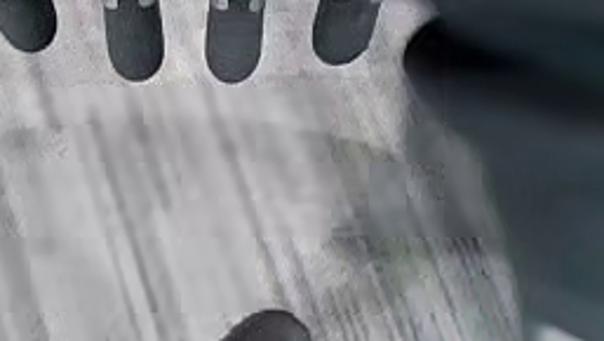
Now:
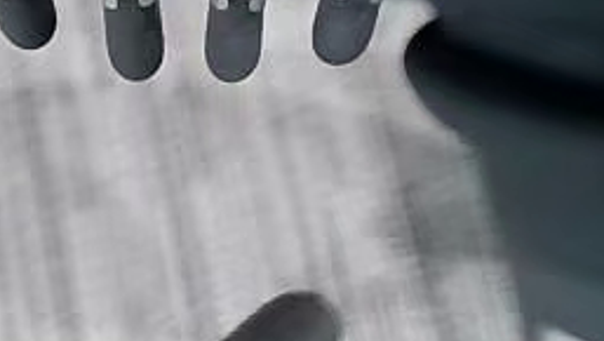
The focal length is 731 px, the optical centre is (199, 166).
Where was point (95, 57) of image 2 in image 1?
[45, 103]
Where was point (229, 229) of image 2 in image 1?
[192, 258]
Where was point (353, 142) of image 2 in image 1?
[303, 161]
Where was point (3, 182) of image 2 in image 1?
out of view
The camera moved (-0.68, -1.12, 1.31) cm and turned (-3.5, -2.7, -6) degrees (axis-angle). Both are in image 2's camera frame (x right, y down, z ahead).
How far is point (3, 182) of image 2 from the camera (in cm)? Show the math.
Same point in image 1: out of view, so can't triangulate
Depth by eye ~ 55.7 cm
